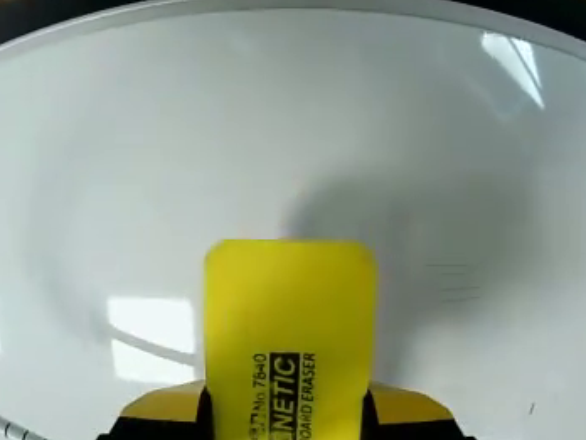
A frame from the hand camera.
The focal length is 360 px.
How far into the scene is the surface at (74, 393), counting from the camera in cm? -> 16.5
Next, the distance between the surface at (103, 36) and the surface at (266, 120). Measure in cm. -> 11.8
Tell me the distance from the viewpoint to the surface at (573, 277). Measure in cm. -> 16.0
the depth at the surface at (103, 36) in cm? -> 17.0
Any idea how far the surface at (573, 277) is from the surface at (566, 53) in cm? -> 14.5
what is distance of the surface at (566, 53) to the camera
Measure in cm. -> 16.3
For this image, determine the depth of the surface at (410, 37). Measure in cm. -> 16.5
